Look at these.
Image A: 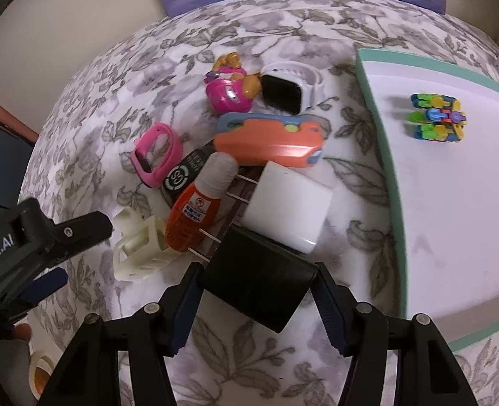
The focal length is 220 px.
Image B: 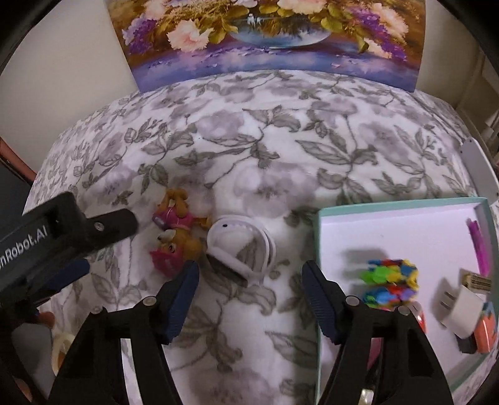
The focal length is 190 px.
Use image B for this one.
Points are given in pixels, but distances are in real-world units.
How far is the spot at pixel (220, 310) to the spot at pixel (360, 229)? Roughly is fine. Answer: Around 6 inches
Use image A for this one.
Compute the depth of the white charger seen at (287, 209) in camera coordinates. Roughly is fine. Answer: Around 4 inches
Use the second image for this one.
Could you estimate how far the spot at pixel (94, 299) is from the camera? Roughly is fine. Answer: Around 6 inches
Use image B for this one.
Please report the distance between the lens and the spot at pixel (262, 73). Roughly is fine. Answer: Around 10 inches
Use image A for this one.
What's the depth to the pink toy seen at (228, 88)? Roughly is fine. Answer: Around 6 inches
